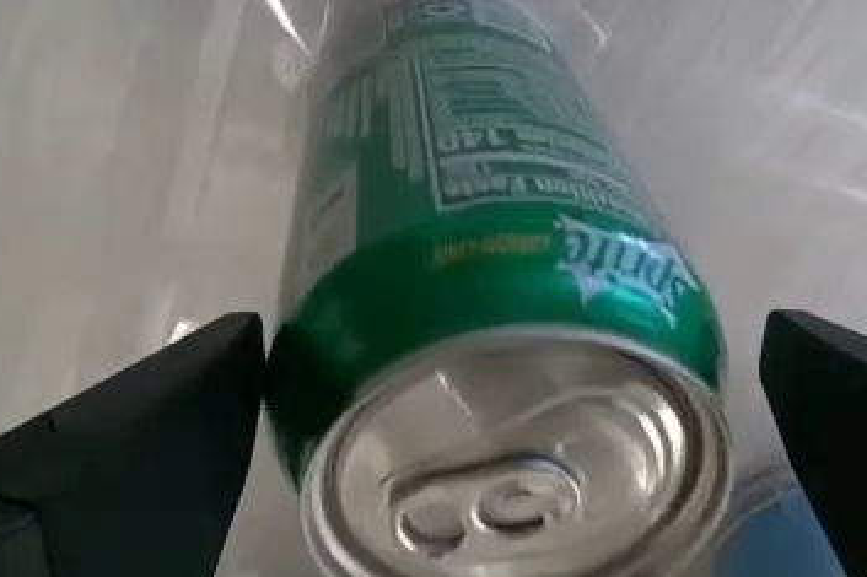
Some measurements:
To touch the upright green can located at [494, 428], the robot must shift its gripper 0.5 cm to the left, 0.1 cm down and 1.7 cm back.
